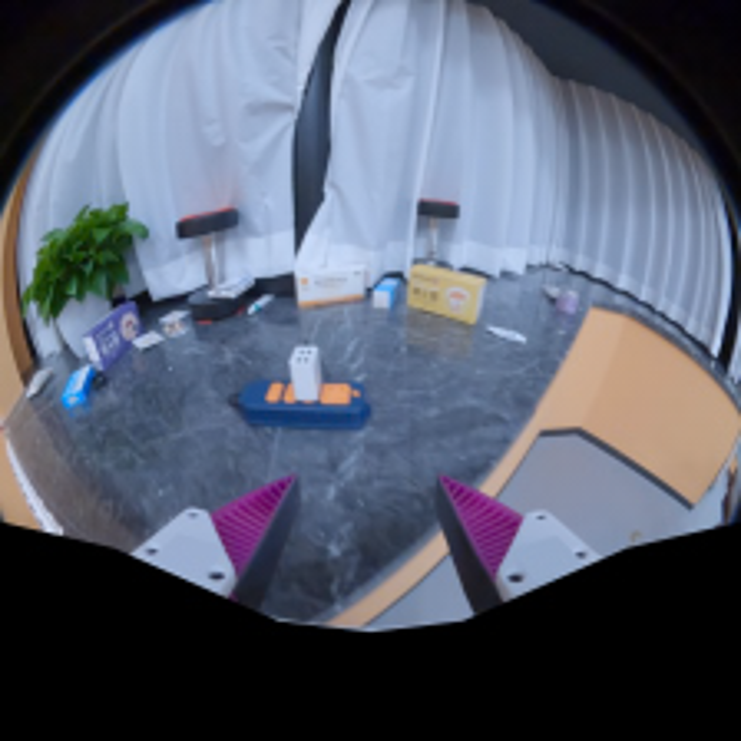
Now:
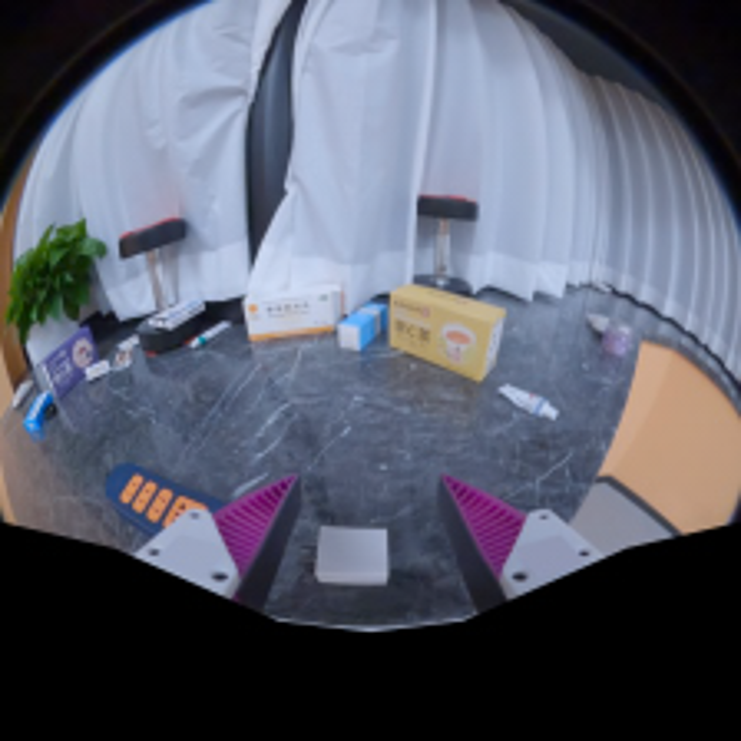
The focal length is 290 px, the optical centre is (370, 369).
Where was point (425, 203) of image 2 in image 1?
[423, 205]
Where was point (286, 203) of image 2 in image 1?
[327, 202]
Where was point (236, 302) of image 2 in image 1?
[284, 278]
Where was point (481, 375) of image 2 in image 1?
[473, 319]
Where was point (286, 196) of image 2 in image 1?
[326, 197]
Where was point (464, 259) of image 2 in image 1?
[447, 247]
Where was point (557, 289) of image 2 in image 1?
[519, 268]
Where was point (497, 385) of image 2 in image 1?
[484, 326]
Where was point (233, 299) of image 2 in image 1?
[281, 275]
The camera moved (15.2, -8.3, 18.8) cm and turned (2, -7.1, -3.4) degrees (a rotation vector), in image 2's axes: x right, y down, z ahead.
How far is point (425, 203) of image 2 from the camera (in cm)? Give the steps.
In image 1: (423, 205)
Lens distortion: too large to triangulate
Depth: about 53.6 cm
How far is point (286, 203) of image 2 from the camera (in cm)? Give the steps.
In image 1: (327, 202)
Lens distortion: too large to triangulate
Depth: about 46.4 cm
